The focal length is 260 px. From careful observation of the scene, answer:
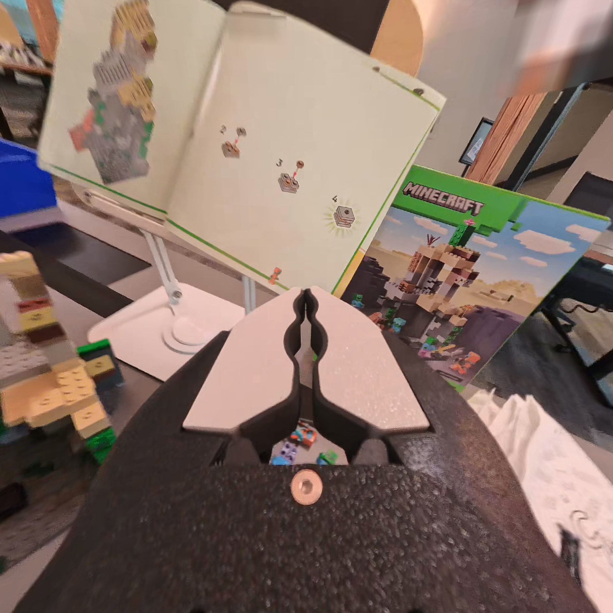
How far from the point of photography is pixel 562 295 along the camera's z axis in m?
1.46

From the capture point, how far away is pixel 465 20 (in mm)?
4067

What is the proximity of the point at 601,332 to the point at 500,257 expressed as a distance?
292.4 centimetres

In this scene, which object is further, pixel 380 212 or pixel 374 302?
pixel 374 302

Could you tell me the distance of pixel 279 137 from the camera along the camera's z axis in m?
0.19

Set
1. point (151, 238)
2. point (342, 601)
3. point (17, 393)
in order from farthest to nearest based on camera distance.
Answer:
point (151, 238) → point (17, 393) → point (342, 601)

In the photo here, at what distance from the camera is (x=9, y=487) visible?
0.20 metres

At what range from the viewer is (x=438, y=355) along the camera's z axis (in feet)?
1.01

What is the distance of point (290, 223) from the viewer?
0.20 m

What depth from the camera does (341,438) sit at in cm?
7.2

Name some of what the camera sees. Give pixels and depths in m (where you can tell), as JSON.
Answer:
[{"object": "counter", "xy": [118, 222]}, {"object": "white stand", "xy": [166, 318], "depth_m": 0.383}, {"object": "box", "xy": [481, 282], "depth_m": 0.255}]

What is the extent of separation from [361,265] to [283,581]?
274mm

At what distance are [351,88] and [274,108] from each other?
0.188ft

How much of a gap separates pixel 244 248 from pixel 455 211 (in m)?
0.19

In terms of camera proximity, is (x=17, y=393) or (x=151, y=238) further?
(x=151, y=238)

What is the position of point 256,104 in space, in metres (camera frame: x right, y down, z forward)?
(-0.037, -0.149, 0.190)

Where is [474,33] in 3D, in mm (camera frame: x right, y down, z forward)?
(2644, -4288, 4038)

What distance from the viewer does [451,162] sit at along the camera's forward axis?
14.179 ft
